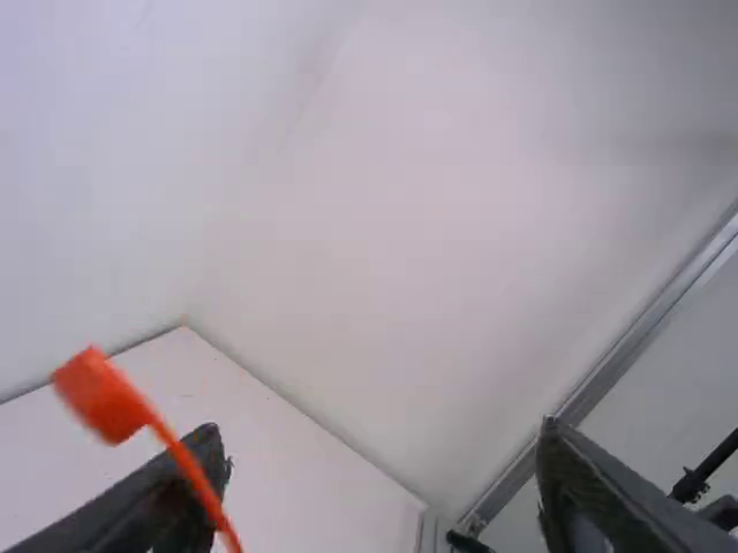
Q1. Find the depth of point (557, 484).
A1. The picture puts point (557, 484) at a depth of 82 millimeters.

Q2. Depth of point (32, 514) from the viewer?
A2. The distance from the camera to point (32, 514) comes out to 524 millimeters.

Q3. I want the one farther from the camera, point (182, 513) or point (397, 486).
A3. Of point (182, 513) and point (397, 486), the more remote from the camera is point (397, 486).

Q4. distance from point (397, 486) to point (505, 33)?
A4. In the real scene, point (397, 486) and point (505, 33) are separated by 947 millimeters, point to point.

Q5. distance from camera to point (505, 33)?
A5. Point (505, 33) is at a depth of 834 millimeters.

